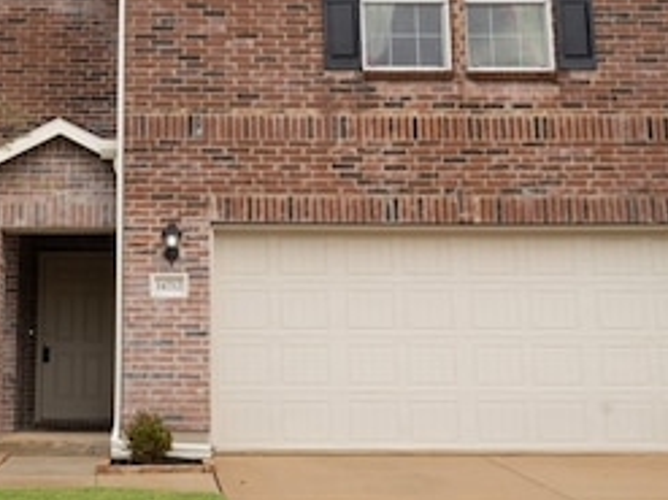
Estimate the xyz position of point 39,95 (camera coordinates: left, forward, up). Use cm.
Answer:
(363, 1163, 191)

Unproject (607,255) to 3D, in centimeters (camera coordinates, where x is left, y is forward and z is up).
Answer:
(-275, 1083, -5)

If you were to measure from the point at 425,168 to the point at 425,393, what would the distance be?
7.51 feet

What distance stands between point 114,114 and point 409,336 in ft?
14.7

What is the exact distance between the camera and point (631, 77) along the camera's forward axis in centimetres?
1095

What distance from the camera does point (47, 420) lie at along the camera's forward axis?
11909mm

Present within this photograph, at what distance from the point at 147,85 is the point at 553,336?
16.1ft

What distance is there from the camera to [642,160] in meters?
10.8

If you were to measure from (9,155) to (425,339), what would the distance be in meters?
4.84

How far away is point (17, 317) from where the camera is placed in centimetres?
1122

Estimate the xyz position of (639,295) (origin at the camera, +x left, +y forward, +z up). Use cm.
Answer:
(-306, 1083, -46)

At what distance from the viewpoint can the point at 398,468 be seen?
9197mm

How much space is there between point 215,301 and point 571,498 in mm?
3845

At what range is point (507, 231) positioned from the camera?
10564 millimetres

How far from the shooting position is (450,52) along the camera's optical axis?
10.7m

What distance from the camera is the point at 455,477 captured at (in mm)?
8836

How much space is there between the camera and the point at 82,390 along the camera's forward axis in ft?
39.7

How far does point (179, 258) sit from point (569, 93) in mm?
4428
